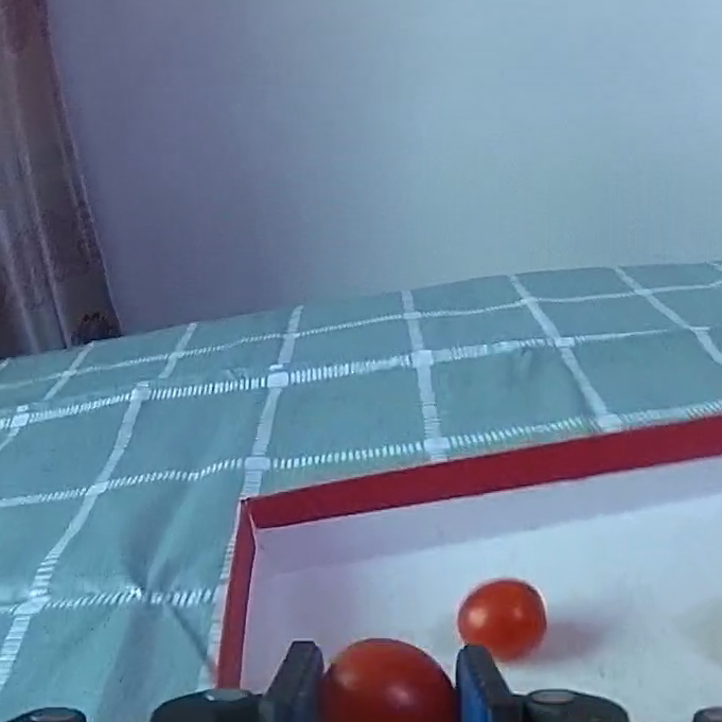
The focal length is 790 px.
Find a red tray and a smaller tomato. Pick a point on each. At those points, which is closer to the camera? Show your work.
Red tray: at (629, 451), depth ≈ 30.7 cm
Smaller tomato: at (502, 617), depth ≈ 24.1 cm
Compare the depths: 24.1 < 30.7
Answer: smaller tomato
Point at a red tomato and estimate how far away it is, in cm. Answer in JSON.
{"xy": [390, 702], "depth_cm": 13.4}
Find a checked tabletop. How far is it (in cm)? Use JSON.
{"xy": [46, 477], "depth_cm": 41.7}
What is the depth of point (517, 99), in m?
1.026
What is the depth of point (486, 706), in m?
0.109
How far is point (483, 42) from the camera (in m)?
0.997
